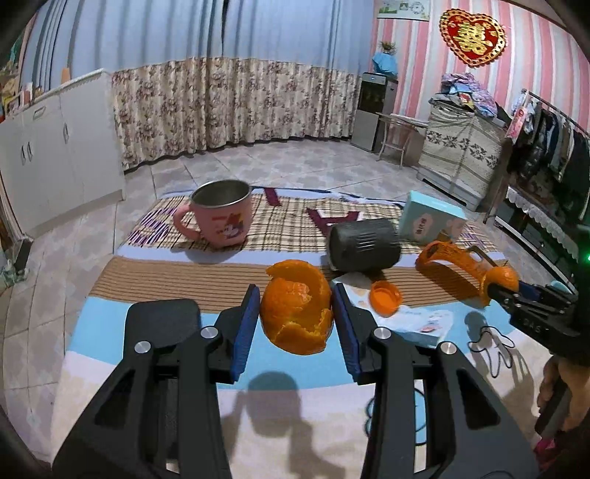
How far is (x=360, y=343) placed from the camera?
7.0 centimetres

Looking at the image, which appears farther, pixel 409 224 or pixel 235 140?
pixel 235 140

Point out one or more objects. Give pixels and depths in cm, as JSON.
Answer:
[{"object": "patterned mat", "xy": [147, 279], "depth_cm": 22.8}, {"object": "pink mug", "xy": [221, 217], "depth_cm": 25.0}]

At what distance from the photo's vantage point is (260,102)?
2059mm

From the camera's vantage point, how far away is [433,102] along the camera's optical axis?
63.56 inches

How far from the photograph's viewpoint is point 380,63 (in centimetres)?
203.2

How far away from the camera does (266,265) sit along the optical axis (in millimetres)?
274

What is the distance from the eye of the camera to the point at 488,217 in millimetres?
1600

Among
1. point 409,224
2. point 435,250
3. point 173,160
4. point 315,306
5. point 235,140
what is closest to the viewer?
point 315,306

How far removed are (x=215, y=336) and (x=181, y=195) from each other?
38.7cm

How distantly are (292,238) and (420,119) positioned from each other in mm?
2762

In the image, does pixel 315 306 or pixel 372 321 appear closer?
pixel 372 321

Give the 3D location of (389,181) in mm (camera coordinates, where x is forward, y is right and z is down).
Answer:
(1881, 847, -474)

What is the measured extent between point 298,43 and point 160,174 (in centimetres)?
193.4

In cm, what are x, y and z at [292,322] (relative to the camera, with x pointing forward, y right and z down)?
(9.6, -0.1, 3.9)

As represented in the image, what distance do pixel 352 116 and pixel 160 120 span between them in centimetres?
232.6

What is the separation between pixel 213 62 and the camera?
148.4 cm

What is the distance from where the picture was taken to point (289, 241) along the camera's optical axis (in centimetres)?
31.6
